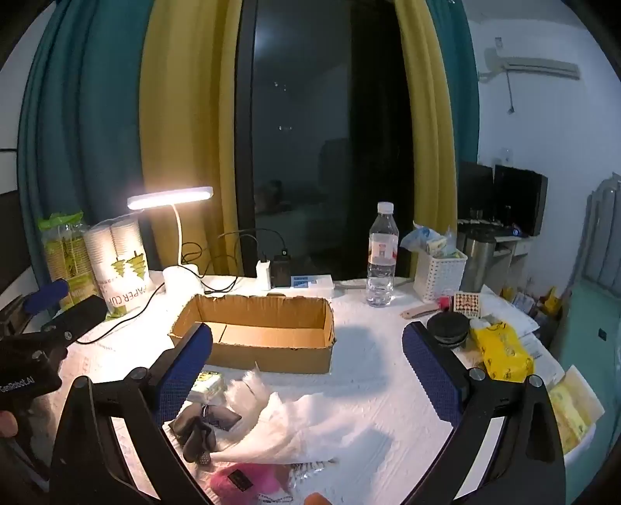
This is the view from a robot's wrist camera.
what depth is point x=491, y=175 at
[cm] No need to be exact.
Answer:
About 127 centimetres
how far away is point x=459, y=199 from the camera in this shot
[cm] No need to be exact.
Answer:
About 131 centimetres
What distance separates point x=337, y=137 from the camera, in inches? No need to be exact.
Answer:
About 35 inches
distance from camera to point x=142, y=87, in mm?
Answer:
About 441 millimetres
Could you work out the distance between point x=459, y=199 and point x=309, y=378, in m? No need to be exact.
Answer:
About 1.49 metres
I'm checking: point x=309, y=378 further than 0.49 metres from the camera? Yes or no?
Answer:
No
